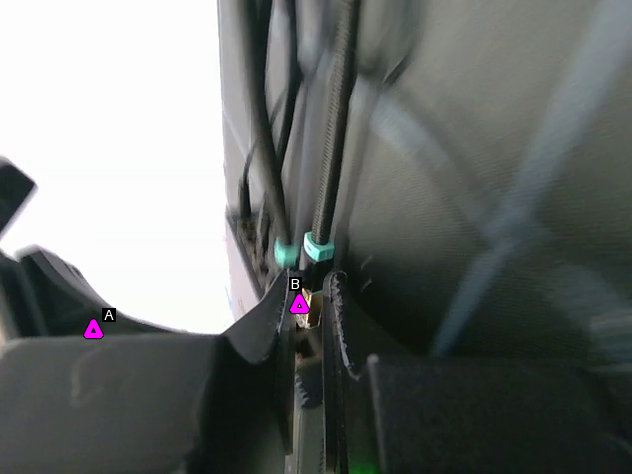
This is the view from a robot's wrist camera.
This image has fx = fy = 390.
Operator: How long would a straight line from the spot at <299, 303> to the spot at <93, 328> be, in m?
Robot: roughly 0.094 m
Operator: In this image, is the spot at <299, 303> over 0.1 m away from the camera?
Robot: yes
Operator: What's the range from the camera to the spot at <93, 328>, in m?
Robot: 0.168 m from the camera.
